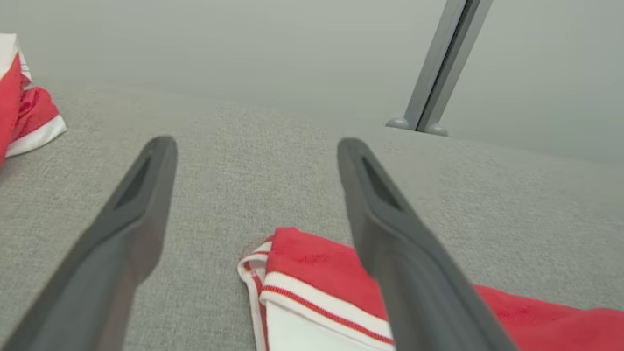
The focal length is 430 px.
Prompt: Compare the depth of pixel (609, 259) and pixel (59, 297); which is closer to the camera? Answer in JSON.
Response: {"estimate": "pixel (59, 297)"}

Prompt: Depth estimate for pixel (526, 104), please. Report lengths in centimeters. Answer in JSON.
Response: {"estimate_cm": 76.3}

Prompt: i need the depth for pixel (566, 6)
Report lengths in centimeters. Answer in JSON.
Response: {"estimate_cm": 66.5}

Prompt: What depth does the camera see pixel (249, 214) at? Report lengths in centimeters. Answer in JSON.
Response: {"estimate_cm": 28.7}

